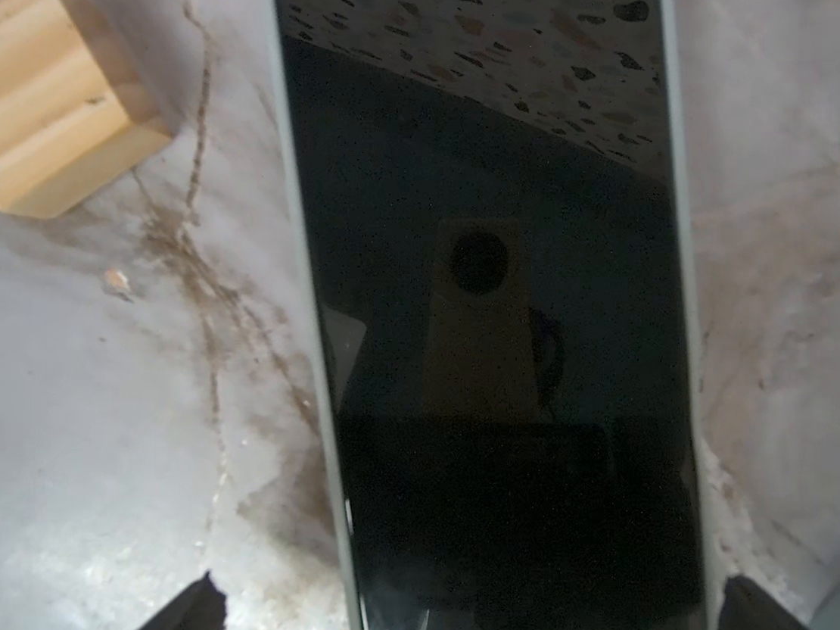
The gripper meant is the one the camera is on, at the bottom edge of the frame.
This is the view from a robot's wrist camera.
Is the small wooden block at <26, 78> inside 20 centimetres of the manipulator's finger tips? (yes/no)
yes
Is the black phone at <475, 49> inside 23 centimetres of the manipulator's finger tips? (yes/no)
yes
